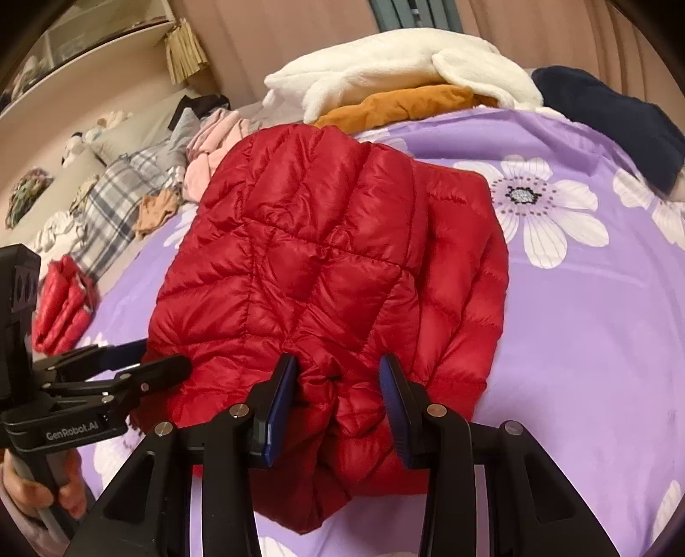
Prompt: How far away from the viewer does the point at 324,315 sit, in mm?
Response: 116 mm

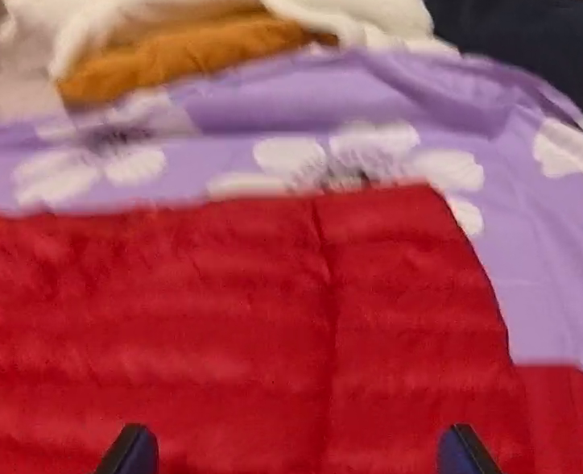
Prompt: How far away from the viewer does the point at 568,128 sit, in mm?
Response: 413 mm

